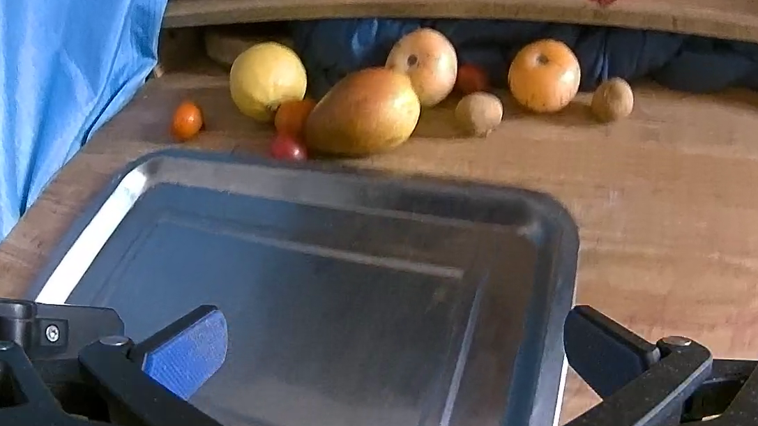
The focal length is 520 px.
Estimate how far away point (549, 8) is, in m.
0.31
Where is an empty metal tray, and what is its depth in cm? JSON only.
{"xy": [557, 256], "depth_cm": 23.6}
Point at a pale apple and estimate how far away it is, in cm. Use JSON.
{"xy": [425, 65], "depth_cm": 33.0}
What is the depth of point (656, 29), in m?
0.31
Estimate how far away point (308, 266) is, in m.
0.27
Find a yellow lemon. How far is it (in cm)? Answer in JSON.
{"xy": [268, 79], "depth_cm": 34.4}
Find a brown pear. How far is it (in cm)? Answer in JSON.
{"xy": [365, 113], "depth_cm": 30.1}
